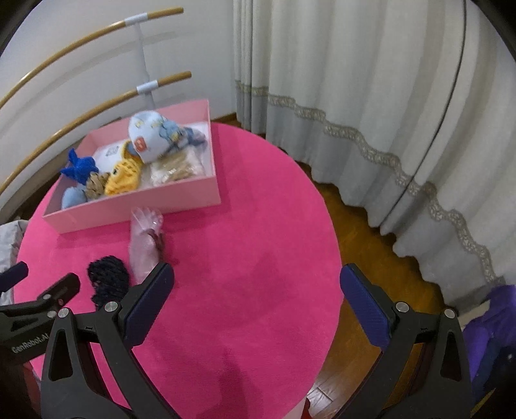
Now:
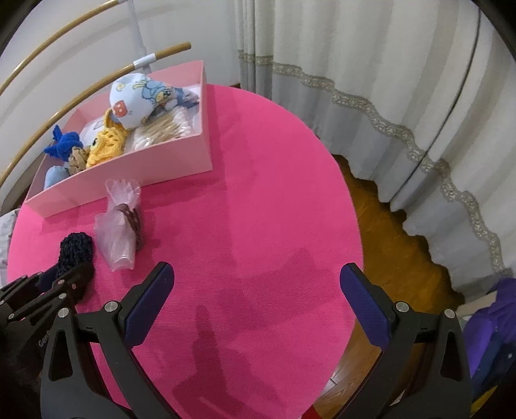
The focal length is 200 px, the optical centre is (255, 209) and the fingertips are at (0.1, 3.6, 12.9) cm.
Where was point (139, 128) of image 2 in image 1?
[155, 162]
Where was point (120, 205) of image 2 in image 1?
[148, 230]
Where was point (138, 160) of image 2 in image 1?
[161, 192]
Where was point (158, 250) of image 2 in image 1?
[177, 267]
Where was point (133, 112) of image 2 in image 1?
[152, 149]
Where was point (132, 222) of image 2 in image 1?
[157, 245]
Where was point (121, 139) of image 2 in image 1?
[138, 170]
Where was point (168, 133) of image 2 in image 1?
[183, 170]
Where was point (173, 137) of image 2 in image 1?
[187, 174]
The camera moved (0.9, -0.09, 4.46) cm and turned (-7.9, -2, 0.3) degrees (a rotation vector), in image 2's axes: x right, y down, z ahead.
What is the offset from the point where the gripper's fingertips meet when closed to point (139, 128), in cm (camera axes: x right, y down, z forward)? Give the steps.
Match in image 1: (155, 162)
Lens distortion: too large to triangulate
Estimated depth ≈ 19.2 cm
Right of the camera ≈ -13.7 cm
Down from the camera ≈ -9.6 cm
From the fingertips = (right, down, depth) - fingertips = (-13.7, -9.6, 19.2) - (0.1, 3.6, 12.9) = (-13.8, -13.2, 6.3) cm
Between the fingers? no
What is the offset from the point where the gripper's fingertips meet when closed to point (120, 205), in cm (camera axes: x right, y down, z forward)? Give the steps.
Match in image 1: (148, 230)
Lens distortion: too large to triangulate
Estimated depth ≈ 13.6 cm
Right of the camera ≈ -11.1 cm
Down from the camera ≈ -0.3 cm
From the fingertips = (right, down, depth) - fingertips = (-11.1, -0.3, 13.6) - (0.1, 3.6, 12.9) = (-11.2, -3.9, 0.7) cm
Between the fingers? no
